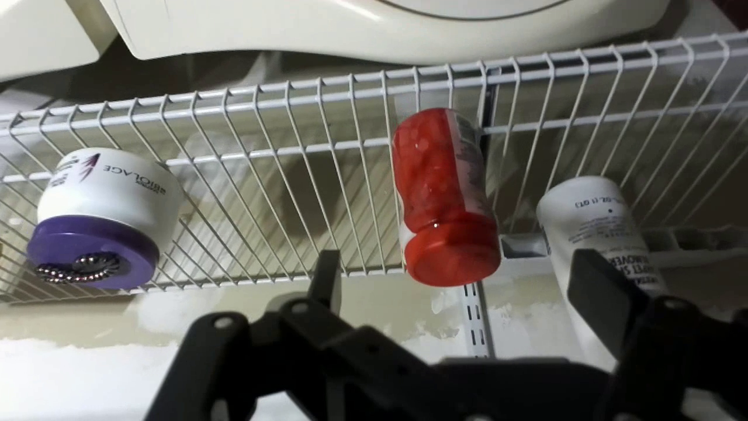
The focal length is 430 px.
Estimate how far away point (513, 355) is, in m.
0.522
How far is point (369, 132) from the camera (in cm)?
36.2
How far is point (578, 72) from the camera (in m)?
0.325
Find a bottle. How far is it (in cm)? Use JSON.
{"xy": [447, 224], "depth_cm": 27.2}
